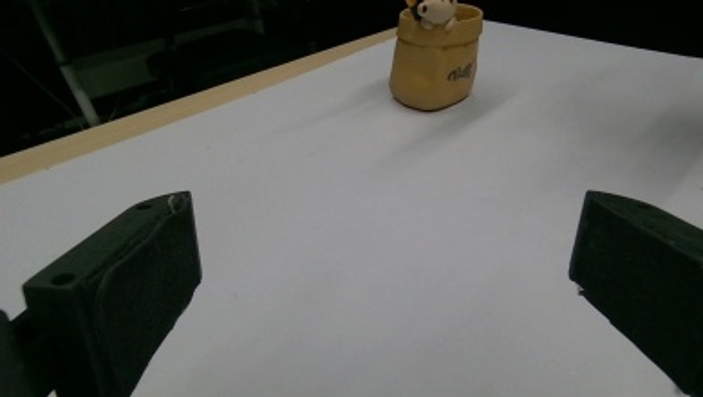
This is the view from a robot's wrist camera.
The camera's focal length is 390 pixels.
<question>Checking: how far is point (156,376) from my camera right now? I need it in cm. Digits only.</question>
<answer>17.9</answer>
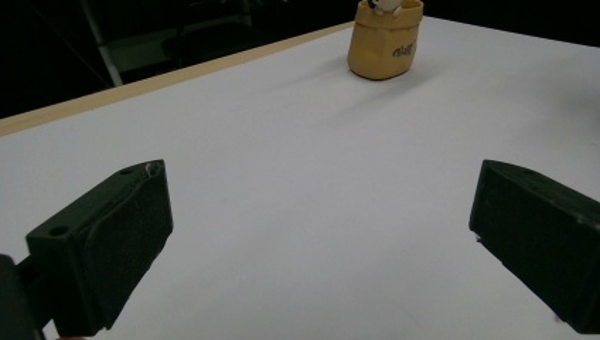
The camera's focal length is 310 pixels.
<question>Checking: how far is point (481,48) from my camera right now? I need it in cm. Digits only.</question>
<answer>45.1</answer>
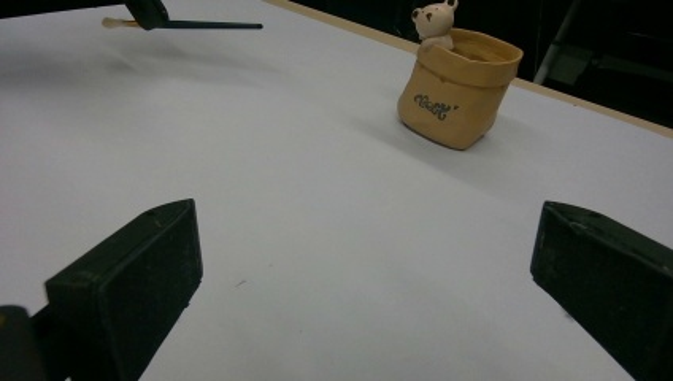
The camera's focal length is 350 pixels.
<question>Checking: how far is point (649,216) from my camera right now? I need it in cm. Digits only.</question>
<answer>25.0</answer>
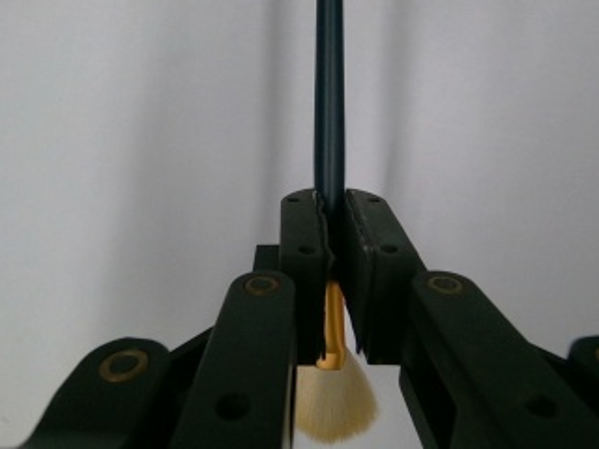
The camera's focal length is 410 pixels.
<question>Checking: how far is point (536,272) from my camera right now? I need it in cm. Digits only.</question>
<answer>15.8</answer>
